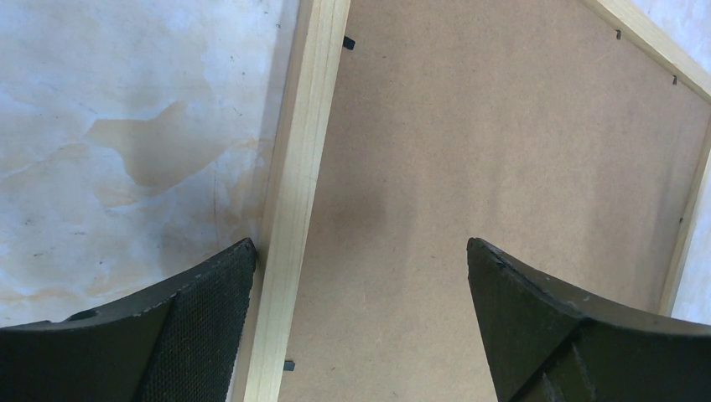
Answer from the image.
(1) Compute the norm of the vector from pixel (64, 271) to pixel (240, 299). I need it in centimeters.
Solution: 5.9 centimetres
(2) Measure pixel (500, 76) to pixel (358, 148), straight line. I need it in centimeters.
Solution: 9.8 centimetres
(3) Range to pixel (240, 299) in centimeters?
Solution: 12.8 centimetres
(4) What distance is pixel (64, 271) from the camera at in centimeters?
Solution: 12.1 centimetres
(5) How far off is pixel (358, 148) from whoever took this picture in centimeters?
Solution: 16.4 centimetres
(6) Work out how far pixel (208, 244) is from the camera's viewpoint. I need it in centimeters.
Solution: 14.3 centimetres
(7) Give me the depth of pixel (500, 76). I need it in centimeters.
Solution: 20.0 centimetres
